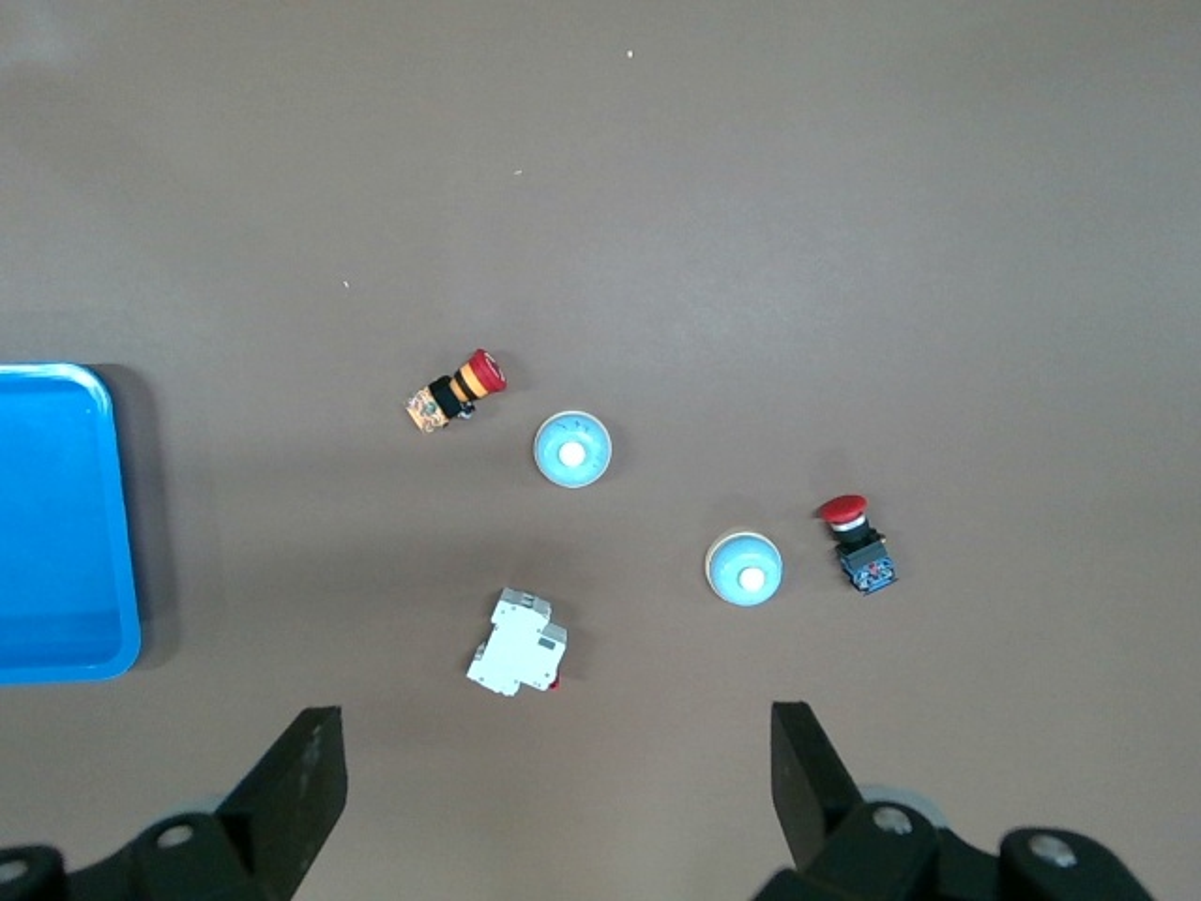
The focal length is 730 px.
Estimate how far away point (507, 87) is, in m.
0.573
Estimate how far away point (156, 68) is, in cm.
56.9
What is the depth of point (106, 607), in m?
0.621
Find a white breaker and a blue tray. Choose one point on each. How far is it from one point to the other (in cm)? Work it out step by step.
White breaker: pixel (520, 644), depth ≈ 59.6 cm
Blue tray: pixel (113, 528), depth ≈ 57.9 cm
Difference across the image ≈ 34.0 cm
Depth difference = 59.6 − 57.9 = 1.7 cm
Distance = √(difference across the image² + depth difference²) = √(34.0² + 1.7²) = 34.0 cm
